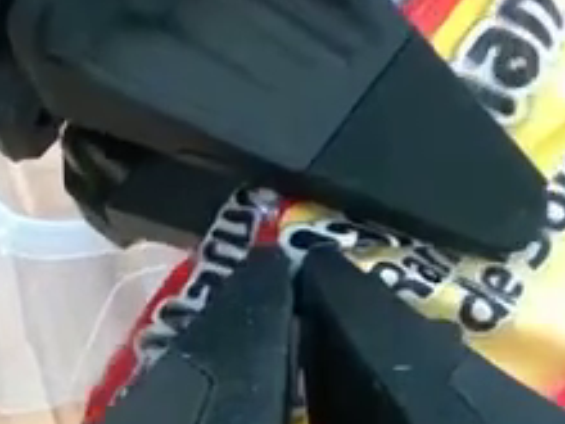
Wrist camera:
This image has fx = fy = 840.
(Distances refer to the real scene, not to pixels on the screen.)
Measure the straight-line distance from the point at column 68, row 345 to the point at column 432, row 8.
roughly 30.4 cm
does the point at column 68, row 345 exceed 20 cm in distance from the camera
yep
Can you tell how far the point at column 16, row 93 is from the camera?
roughly 14.4 cm
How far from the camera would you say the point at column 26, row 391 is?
roughly 41.8 cm
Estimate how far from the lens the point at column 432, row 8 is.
roughly 13.8 cm
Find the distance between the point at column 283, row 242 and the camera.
roughly 12.5 cm
